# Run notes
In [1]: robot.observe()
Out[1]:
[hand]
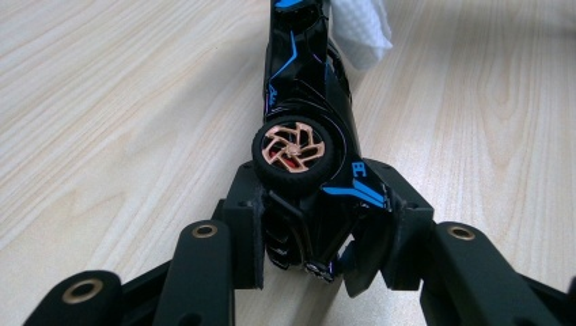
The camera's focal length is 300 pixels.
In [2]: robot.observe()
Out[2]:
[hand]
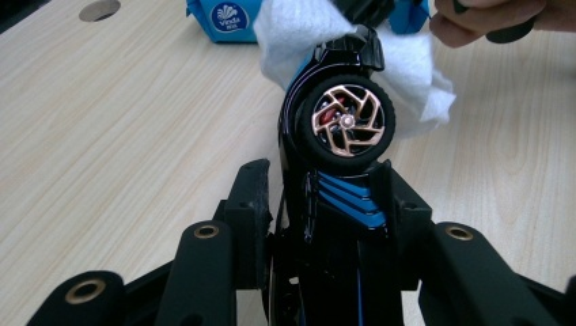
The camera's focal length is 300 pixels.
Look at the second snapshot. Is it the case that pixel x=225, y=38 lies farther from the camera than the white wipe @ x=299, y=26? yes
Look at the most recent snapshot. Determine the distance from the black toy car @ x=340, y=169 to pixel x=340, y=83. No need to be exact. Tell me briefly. Roughly 2 centimeters.
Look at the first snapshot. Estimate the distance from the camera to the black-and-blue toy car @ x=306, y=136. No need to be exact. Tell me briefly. About 8 centimeters from the camera.
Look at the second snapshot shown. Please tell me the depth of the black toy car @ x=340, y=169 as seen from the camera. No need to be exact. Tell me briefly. Estimated at 8 centimeters.
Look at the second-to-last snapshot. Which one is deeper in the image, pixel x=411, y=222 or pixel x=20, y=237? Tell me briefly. Pixel x=20, y=237 is the farther one.
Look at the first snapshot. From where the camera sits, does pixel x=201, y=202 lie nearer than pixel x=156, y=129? yes
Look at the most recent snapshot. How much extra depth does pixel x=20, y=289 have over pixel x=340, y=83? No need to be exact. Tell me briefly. Pixel x=20, y=289 is farther by 10 centimeters.
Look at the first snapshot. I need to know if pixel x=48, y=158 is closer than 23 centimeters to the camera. yes
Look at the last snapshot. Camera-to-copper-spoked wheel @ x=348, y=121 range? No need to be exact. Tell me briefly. It's roughly 8 centimeters from the lens.
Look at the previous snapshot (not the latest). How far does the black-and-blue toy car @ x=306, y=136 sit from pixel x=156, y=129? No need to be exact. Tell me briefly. That's roughly 11 centimeters.
